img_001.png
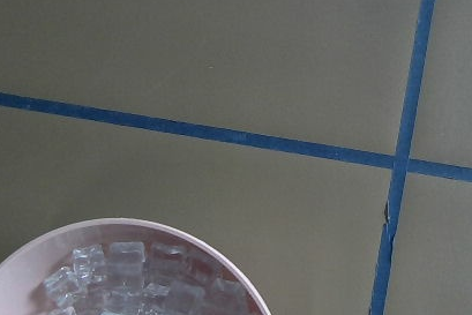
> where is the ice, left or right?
Left
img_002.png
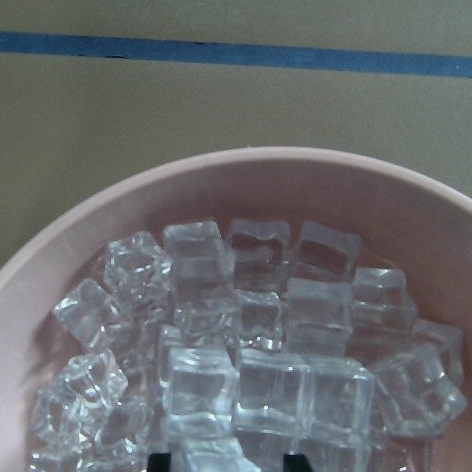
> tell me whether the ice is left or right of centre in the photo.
Right
